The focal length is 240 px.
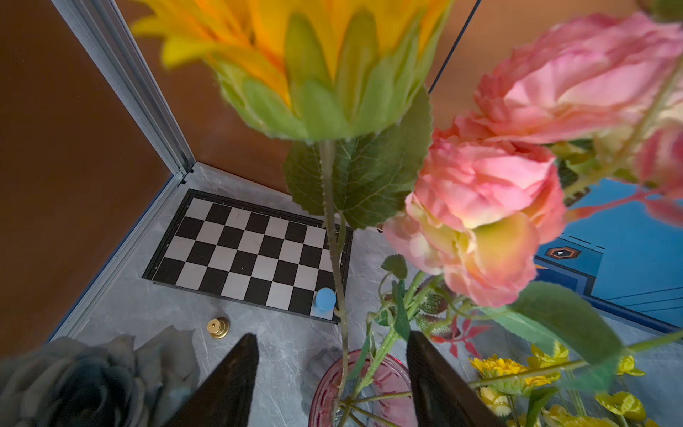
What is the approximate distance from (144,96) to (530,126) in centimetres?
50.2

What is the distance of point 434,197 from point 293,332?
1.258 feet

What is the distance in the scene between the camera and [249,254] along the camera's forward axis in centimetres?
40.6

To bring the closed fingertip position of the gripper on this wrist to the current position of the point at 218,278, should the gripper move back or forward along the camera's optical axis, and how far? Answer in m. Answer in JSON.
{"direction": "forward", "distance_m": 0.288}

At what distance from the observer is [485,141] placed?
88 mm

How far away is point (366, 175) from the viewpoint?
0.101 meters

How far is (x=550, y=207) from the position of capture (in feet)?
0.263

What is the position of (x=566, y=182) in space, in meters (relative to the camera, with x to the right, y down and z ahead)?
(0.082, -0.009, 0.084)

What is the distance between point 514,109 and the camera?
0.080 metres

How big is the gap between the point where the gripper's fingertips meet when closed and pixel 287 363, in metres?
0.341

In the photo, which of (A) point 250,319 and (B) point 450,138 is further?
(A) point 250,319

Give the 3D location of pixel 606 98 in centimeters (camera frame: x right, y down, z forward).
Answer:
(8.0, -3.0, 7.0)

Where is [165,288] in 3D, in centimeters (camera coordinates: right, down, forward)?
(-28.2, 12.4, 39.9)

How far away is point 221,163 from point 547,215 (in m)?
0.546

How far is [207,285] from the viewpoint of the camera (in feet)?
1.232

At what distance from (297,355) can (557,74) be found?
0.424 m

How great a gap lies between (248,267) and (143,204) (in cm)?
27.5

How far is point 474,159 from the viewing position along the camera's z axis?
0.272 feet

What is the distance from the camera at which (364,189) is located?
10.3 cm

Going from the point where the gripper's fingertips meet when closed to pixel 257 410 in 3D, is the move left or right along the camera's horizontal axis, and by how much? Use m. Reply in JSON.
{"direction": "left", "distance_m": 0.026}

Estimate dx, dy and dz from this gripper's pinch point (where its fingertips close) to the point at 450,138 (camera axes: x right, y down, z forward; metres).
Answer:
(0.048, -0.078, 0.004)

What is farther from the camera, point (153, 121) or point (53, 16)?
point (153, 121)

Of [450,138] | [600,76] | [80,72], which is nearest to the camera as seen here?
[600,76]

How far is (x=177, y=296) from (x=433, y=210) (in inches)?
17.70

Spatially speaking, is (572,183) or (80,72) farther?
(80,72)

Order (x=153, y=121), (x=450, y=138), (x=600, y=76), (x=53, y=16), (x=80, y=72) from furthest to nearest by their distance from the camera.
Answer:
(x=153, y=121) > (x=80, y=72) > (x=53, y=16) > (x=450, y=138) > (x=600, y=76)

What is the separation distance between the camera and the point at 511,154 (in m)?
0.081
